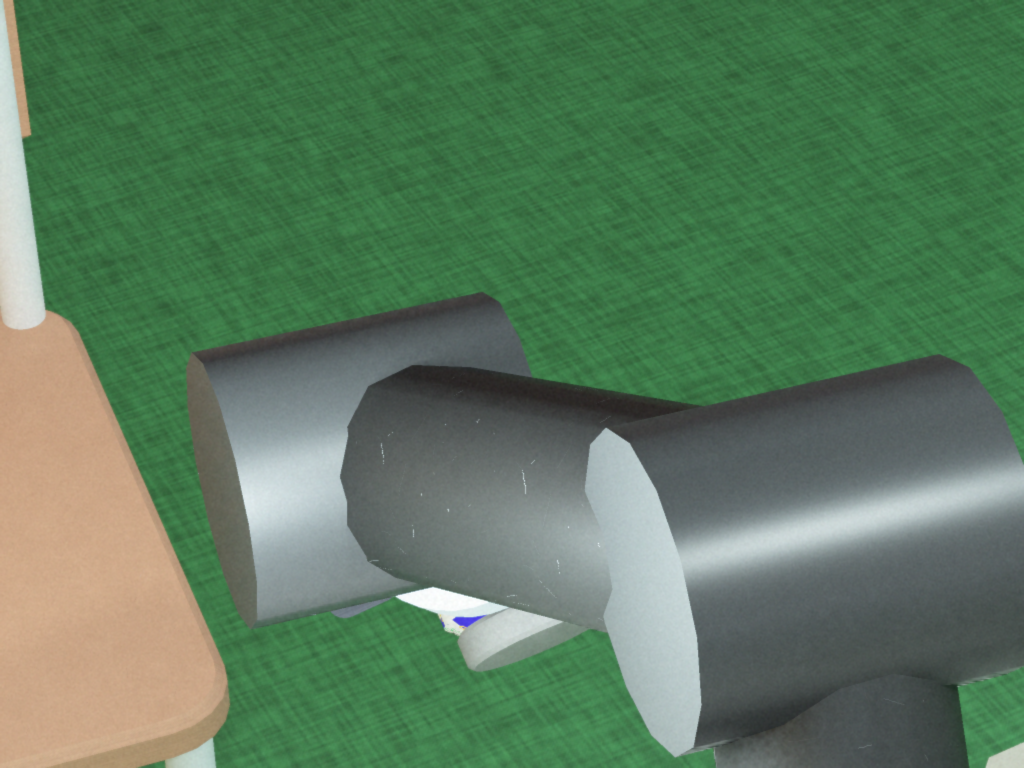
### How far back from the lens is point <960, 438>? (in m) Round it.
0.8

### Please identify which of point <20, 213> and point <445, 641> is nearest the camera.
point <20, 213>

### Of point <168, 443> and point <540, 94>, which one is farther from the camera?
point <540, 94>

### distance camera point <184, 457>
(in m) Round it.
2.6

### What is the distance between the camera and point <920, 183>? (in m) Round it.
2.9

### In the actual world, point <920, 183> is how far from point <184, 457>? (in m) Round it.
0.8

